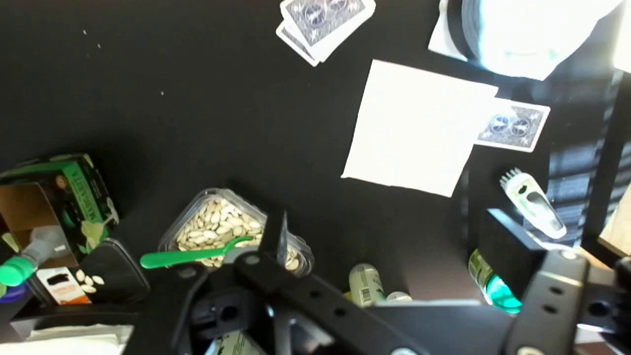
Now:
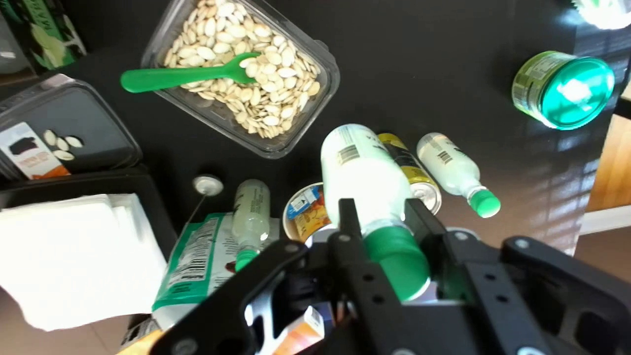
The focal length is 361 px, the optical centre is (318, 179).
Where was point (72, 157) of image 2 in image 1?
[94, 290]
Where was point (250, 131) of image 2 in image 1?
hidden
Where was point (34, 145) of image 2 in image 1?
[67, 279]
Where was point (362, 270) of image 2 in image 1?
on the gripper
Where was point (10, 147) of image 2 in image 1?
[47, 279]
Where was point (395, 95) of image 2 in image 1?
[366, 262]
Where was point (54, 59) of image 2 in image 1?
[93, 242]
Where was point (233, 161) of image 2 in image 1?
hidden
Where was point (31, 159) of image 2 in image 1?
[62, 289]
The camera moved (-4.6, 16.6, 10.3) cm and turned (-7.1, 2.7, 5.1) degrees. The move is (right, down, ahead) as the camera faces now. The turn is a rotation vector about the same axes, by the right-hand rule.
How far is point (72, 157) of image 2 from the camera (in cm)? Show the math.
In image 1: (94, 290)
Lens distortion: small
Corrected for the turn = (94, 290) rotated by (7.1, -2.7, -5.1) degrees = (87, 265)
Parallax in y = 265 - 157 = 108 px
Pixels from centre = 265 - 179 = 86 px
Depth = (focal length * move down - pixels from centre * move ahead) / parallax = (361 * 16.6 - 86 * 10.3) / 108 = (5992.6 - 885.8) / 108 = 5106.8 / 108 = 47.3 cm
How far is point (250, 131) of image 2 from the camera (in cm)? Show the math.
In image 1: hidden, so can't triangulate
Depth: about 42.9 cm
